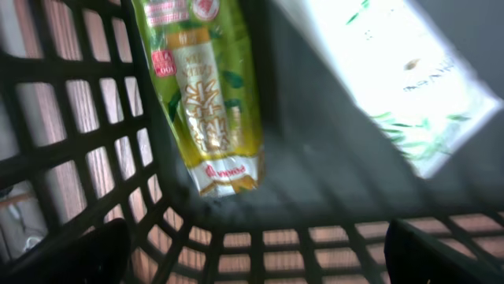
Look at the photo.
Query: How long is a straight line from the fingertips to the grey slotted plastic basket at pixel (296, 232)? Measure in centimeters. Don't use digits.
Result: eleven centimetres
